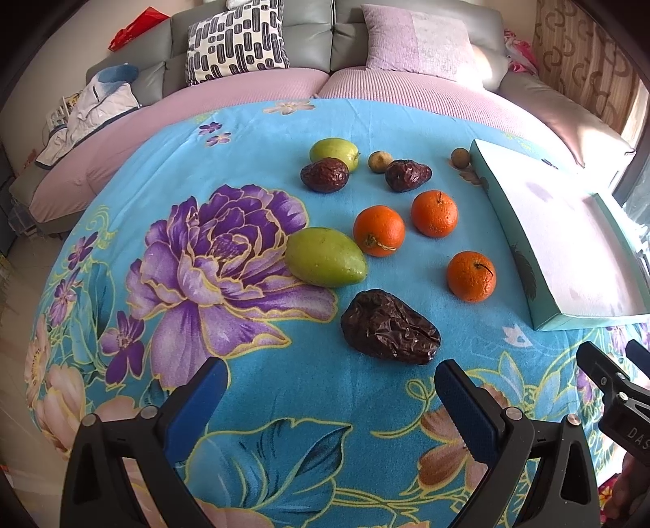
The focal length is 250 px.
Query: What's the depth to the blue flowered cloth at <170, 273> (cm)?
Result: 16.5 centimeters
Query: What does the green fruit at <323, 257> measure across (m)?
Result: 0.049 meters
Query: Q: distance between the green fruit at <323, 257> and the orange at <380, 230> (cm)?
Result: 4.4 centimeters
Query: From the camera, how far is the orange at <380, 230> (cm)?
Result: 15.7 centimeters
